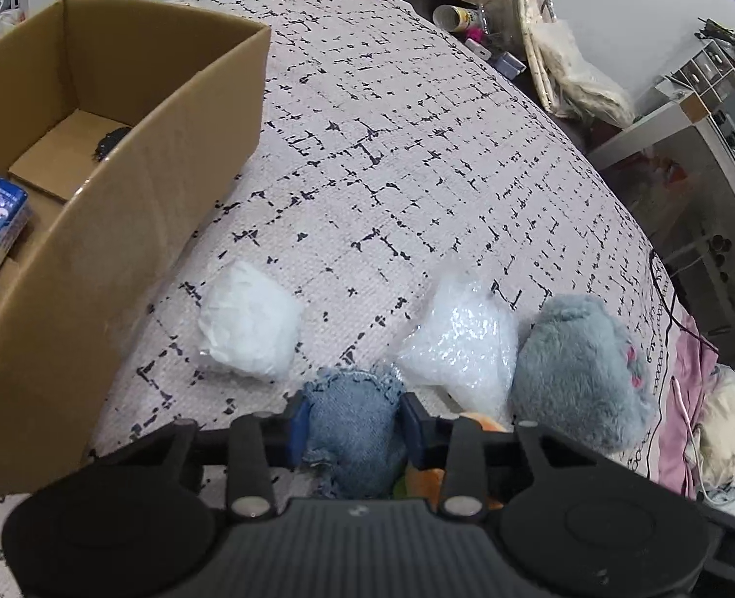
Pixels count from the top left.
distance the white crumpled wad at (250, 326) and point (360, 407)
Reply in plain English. The distance from the white crumpled wad at (250, 326) to point (360, 407) is 5.3 cm.
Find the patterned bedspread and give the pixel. (410, 160)
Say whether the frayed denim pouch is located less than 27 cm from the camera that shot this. yes
